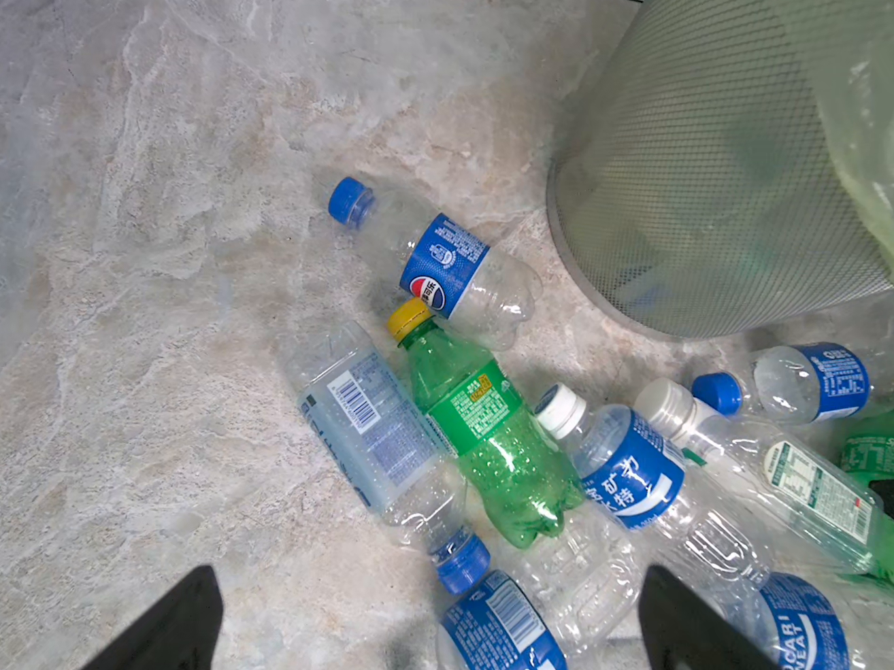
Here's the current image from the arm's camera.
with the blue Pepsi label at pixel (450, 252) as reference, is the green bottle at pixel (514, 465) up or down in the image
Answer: down
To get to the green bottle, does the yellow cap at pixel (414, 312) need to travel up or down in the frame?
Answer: down
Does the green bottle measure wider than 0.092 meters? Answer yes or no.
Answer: no
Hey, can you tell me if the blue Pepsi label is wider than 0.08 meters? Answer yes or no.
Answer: no
